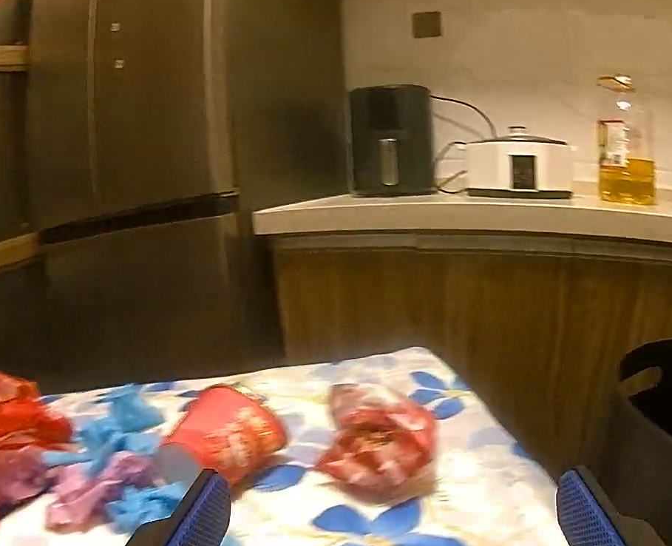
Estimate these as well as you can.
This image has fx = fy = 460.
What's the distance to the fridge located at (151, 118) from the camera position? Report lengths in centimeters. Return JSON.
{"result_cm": 87.8}
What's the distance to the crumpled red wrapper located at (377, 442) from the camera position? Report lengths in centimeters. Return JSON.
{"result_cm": 30.2}
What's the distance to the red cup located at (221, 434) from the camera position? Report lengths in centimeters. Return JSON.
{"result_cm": 29.2}
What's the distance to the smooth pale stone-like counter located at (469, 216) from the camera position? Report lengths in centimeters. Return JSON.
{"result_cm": 80.2}
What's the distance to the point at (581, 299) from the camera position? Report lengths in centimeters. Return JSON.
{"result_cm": 76.1}
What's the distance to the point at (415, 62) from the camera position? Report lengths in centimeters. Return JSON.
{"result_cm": 131.2}
